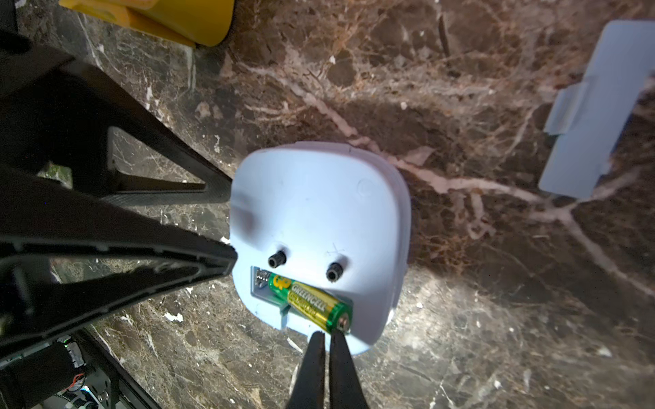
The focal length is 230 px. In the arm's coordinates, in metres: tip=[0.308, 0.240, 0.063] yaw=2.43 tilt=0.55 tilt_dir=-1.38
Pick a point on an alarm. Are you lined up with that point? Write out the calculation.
Alarm: at (319, 212)
Where the gripper would land: (361, 288)
Gap right in the image ≈ -0.003 m
Gap up in the image ≈ 0.051 m
Image right, in the arm's axes = (cos(yaw), sin(yaw)) = (cos(2.43), sin(2.43)) = (-0.757, 0.653)
Image up, in the arm's axes = (-sin(yaw), cos(yaw)) = (-0.653, -0.757)
Move = gap right × image right + gap up × image up = -0.003 × (-0.757, 0.653) + 0.051 × (-0.653, -0.757) = (-0.031, -0.041) m
Goal = tip + move = (0.308, 0.240) + (-0.031, -0.041) = (0.277, 0.199) m
Distance to move = √((-0.031)² + (-0.041)²) = 0.051 m
Lined up (within 0.02 m)? 0.051 ≥ 0.02, so no
